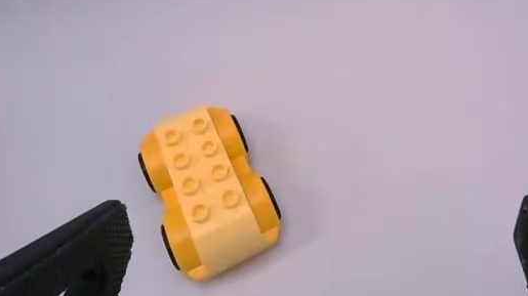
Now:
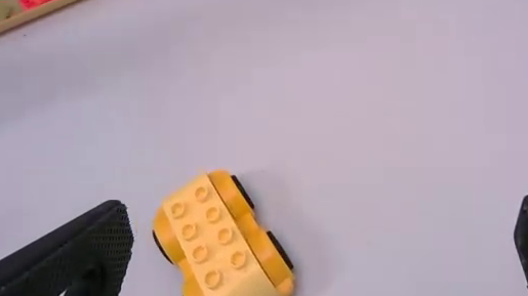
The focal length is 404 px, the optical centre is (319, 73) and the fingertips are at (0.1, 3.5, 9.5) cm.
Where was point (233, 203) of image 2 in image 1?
[229, 142]
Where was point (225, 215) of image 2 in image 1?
[221, 152]
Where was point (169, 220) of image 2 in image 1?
[160, 146]
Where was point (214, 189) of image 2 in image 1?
[213, 124]
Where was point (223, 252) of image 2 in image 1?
[215, 188]
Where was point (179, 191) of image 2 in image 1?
[175, 118]
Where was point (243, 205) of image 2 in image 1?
[239, 146]
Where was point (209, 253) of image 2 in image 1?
[200, 186]
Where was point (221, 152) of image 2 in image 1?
[220, 90]
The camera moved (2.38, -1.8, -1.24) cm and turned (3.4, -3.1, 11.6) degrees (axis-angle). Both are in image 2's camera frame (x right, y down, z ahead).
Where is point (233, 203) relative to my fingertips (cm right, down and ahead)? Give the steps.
Same point in image 1: (229, 142)
Lens distortion: small
Corrected for the turn = (229, 142) rotated by (-3.4, 3.1, -11.6) degrees = (269, 181)
Parallax in x = 269 - 233 = 36 px
Pixels from centre = 269 - 319 = -50 px
Depth = (focal length * move right - pixels from centre * move ahead) / parallax = (404 * 2.38 - (-50) * (-1.24)) / 36 = (961.52 - 62) / 36 = 899.52 / 36 = 25.0 cm
Right of the camera = (x - centre x) * depth / focal length = (233 - 319) * 25.0 / 404 = -5.3 cm
Down from the camera = (y - centre y) * depth / focal length = (203 - 73) * 25.0 / 404 = 8.0 cm
From the fingertips = (right, down, depth) - fingertips = (-5.3, 8.0, 25.0) - (0.1, 3.5, 9.5) = (-5.4, 4.5, 15.5) cm
If I closed now, would that point be between the fingertips? no
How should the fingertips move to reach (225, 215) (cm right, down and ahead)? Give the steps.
Same point in image 1: (221, 152)
Lens distortion: small
Corrected for the turn = (221, 152) rotated by (-3.4, 3.1, -11.6) degrees = (263, 192)
Parallax in x = 263 - 225 = 38 px
Pixels from centre = 263 - 319 = -56 px
Depth = (focal length * move right - pixels from centre * move ahead) / parallax = (404 * 2.38 - (-56) * (-1.24)) / 38 = (961.52 - 69.44) / 38 = 892.08 / 38 = 23.5 cm
Right of the camera = (x - centre x) * depth / focal length = (225 - 319) * 23.5 / 404 = -5.5 cm
Down from the camera = (y - centre y) * depth / focal length = (215 - 73) * 23.5 / 404 = 8.3 cm
From the fingertips = (right, down, depth) - fingertips = (-5.5, 8.3, 23.5) - (0.1, 3.5, 9.5) = (-5.6, 4.8, 14.0) cm
If I closed now, would that point be between the fingertips? no
